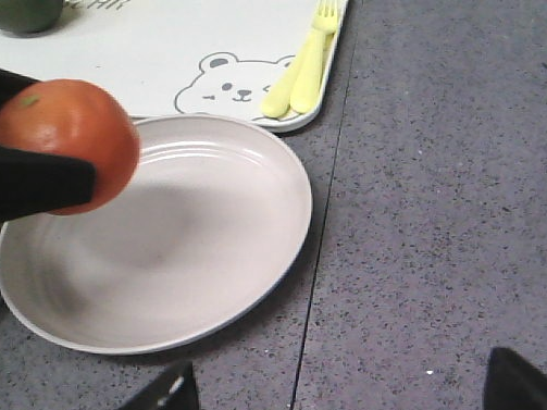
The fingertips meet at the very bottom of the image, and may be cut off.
How far in front of the end effector tip, along its axis, is the plate at pixel (x=148, y=272)?
Options: 15.5 inches | 8.9 inches
8.9 inches
how far left-right is the plate at pixel (x=148, y=272) relative to the hand
Options: 5.0 inches to the right | 5.0 inches to the left
5.0 inches to the left
